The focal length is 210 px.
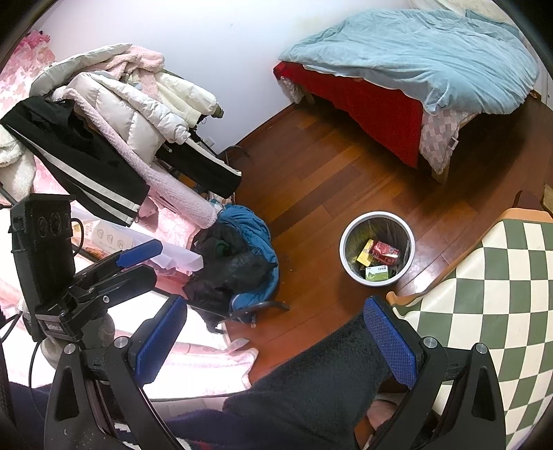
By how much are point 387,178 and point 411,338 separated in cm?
113.5

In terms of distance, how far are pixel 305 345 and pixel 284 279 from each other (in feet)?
1.13

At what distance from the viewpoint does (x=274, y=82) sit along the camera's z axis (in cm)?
153.9

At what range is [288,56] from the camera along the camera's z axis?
1225 mm

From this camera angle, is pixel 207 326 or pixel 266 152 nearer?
pixel 207 326

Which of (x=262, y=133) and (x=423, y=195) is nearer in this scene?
(x=423, y=195)

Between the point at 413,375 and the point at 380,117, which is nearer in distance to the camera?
the point at 413,375

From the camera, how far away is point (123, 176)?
0.56m

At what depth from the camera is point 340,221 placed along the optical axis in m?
1.04

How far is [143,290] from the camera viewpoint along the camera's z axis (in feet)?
0.39

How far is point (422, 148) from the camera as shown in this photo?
2.291ft

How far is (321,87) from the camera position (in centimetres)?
115.4

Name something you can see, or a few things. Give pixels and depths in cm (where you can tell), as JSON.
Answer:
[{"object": "chair", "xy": [262, 307]}, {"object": "leg", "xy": [311, 388], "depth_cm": 31.2}, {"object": "bin", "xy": [377, 249], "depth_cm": 69.6}]

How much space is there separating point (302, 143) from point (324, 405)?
1552mm

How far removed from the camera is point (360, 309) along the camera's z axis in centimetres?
80.3

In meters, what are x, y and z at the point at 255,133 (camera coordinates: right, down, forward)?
(-0.187, -0.954, 1.830)

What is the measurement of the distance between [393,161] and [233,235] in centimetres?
95.8

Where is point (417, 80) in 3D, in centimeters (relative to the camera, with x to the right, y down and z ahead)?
(47.7, -51.7, 44.8)
